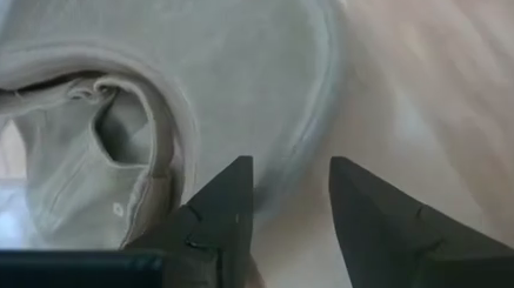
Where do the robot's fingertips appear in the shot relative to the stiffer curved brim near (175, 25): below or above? below
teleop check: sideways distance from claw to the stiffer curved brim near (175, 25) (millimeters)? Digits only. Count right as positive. -45
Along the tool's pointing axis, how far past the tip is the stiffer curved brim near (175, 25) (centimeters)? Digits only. 6.6
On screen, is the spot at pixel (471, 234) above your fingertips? no
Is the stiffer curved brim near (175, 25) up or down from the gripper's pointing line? up
